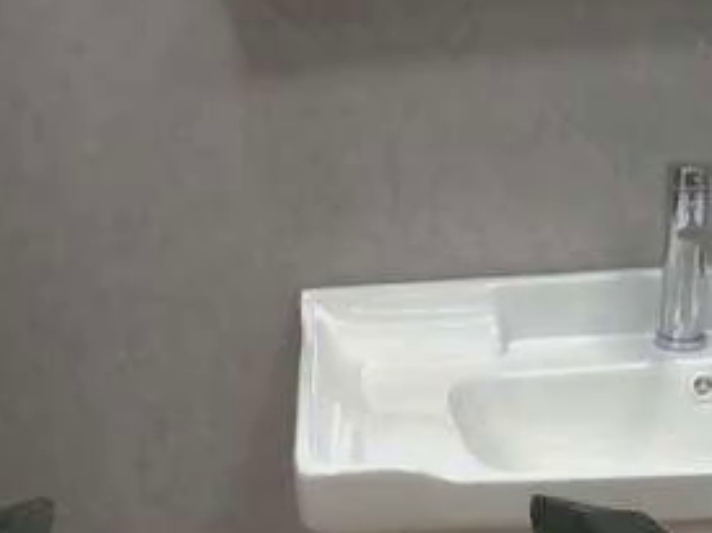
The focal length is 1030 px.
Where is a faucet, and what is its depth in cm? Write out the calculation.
Pixel: (695, 253)
Opposite edges: (696, 349), (710, 165)
Span in pixels = √((710 − 696)² + (349 − 165)²) = 185 px
True span ≈ 19.2 cm
Distance = focal length × true span / span in pixels = 1030 × 19.2 / 185 = 106.9 cm
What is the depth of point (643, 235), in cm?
112.0
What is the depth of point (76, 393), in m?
1.188
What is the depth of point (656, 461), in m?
1.007
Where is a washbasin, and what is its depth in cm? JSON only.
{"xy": [458, 399], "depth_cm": 101.3}
